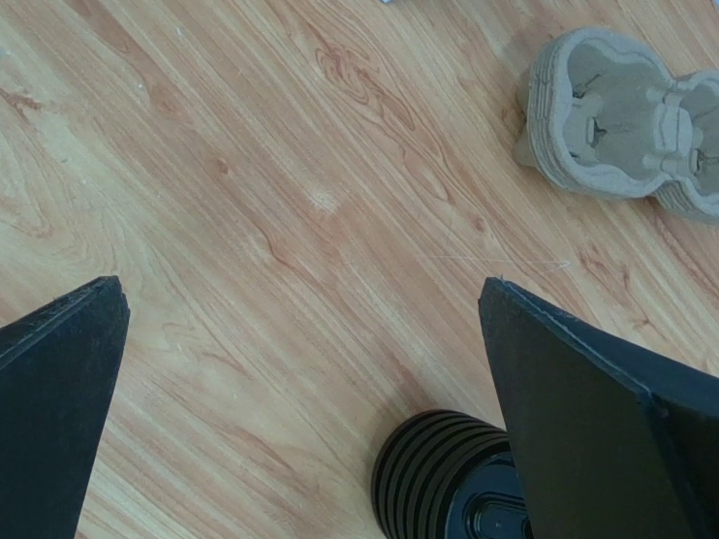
[request] What's the sideways correction so the jaws line up with the cardboard cup carrier? Report lengths in meters. Tell me briefly.
[reply] Approximately 0.230 metres to the right.
[request] What's the approach-axis offset to the cardboard cup carrier from the fingertips? Report lengths in meters. Tell me briefly.
[reply] The cardboard cup carrier: 0.231 metres.
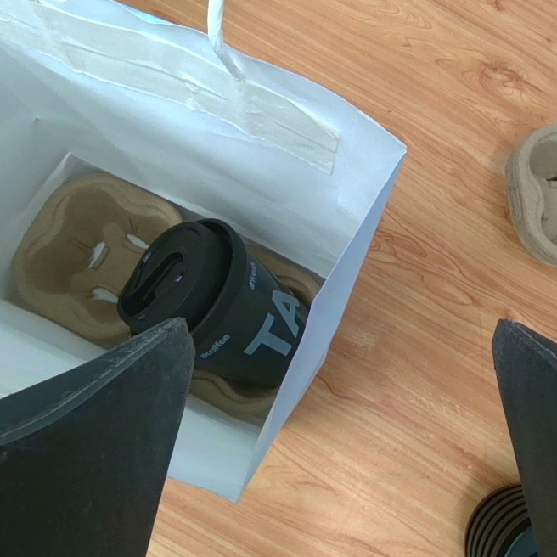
[request] What's the sideways correction so the jaws line up with the coffee cup seen at column 223, row 308? Report lengths in meters. Tell me briefly.
[reply] Approximately 0.064 metres to the left.
[request] What's the approach-axis offset to the coffee cup seen at column 223, row 308 from the fingertips? Report lengths in meters. Tell me briefly.
[reply] The coffee cup seen at column 223, row 308: 0.089 metres.
